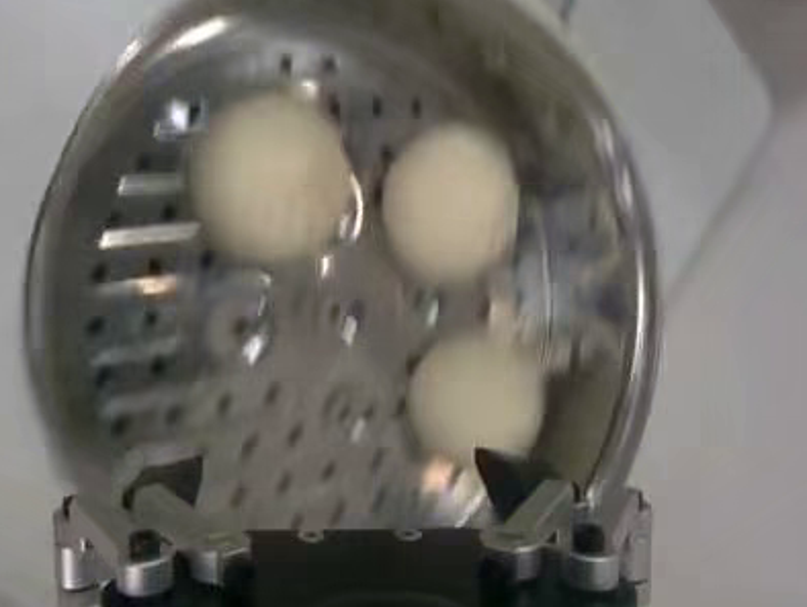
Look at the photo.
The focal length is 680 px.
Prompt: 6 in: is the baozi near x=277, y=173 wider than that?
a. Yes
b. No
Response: b.

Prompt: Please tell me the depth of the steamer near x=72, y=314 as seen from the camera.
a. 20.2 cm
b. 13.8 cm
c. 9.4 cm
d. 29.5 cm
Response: d.

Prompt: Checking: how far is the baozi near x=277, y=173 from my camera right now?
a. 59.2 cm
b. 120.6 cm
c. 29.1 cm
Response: c.

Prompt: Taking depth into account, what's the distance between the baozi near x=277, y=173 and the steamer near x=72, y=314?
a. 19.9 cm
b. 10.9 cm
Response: b.

